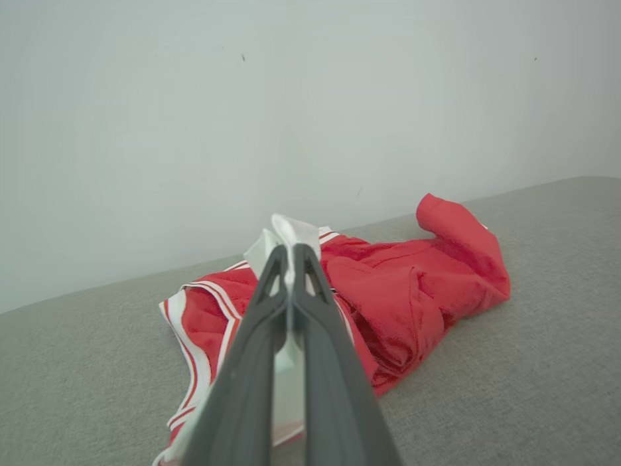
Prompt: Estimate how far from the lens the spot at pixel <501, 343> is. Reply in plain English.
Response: It's 24.6 cm away.

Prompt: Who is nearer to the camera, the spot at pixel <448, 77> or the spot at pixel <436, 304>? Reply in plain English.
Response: The spot at pixel <436, 304>, it seems.

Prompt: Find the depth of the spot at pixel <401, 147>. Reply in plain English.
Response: It's about 58.7 cm away.

